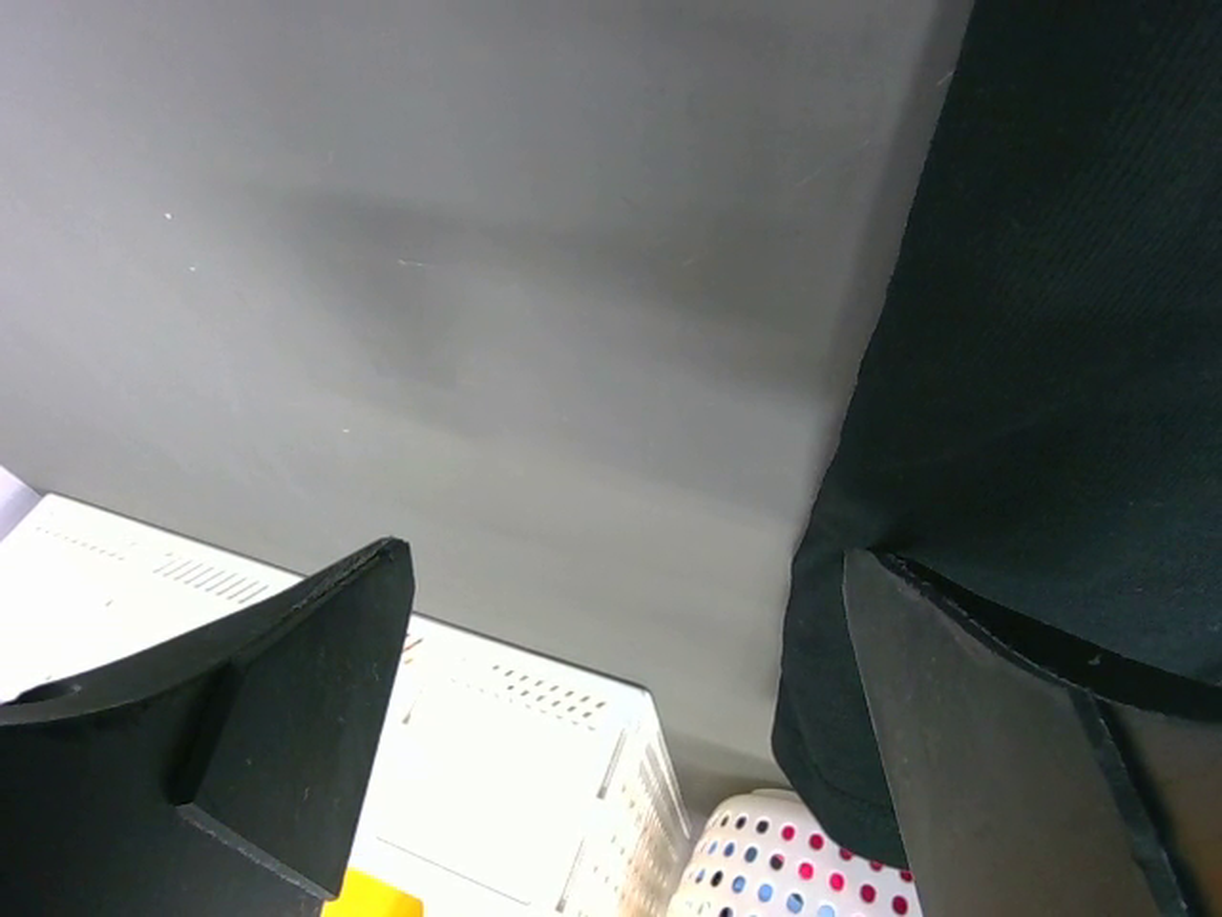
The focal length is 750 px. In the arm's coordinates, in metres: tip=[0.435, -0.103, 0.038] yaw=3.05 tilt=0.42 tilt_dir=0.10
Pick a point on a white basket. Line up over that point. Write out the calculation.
White basket: at (766, 860)
Where the gripper would land: (663, 479)
Gap right in the picture ≈ 0.059 m
Gap up in the picture ≈ -0.190 m
Picture right, in the arm's axes = (cos(yaw), sin(yaw)) = (cos(3.05), sin(3.05)) = (-0.996, 0.091)
Picture up, in the arm's axes = (-sin(yaw), cos(yaw)) = (-0.091, -0.996)
Move = gap right · picture right + gap up · picture up = 0.059 · (-0.996, 0.091) + (-0.190) · (-0.091, -0.996) = (-0.041, 0.195) m
Target = tip + move = (0.435, -0.103) + (-0.041, 0.195) = (0.394, 0.092) m
Distance to move = √((-0.041)² + 0.195²) = 0.199 m
Lined up already (within 0.02 m)? 0.199 ≥ 0.02, so no
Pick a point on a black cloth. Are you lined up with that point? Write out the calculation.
Black cloth: at (1028, 449)
Where the gripper would land: (663, 479)
Gap right in the picture ≈ 0.056 m
Gap up in the picture ≈ 0.045 m
Picture right, in the arm's axes = (cos(yaw), sin(yaw)) = (cos(3.05), sin(3.05)) = (-0.996, 0.091)
Picture up, in the arm's axes = (-sin(yaw), cos(yaw)) = (-0.091, -0.996)
Move = gap right · picture right + gap up · picture up = 0.056 · (-0.996, 0.091) + 0.045 · (-0.091, -0.996) = (-0.060, -0.040) m
Target = tip + move = (0.435, -0.103) + (-0.060, -0.040) = (0.375, -0.143) m
Distance to move = √((-0.060)² + (-0.040)²) = 0.072 m
Lined up (within 0.02 m)? 0.072 ≥ 0.02, so no
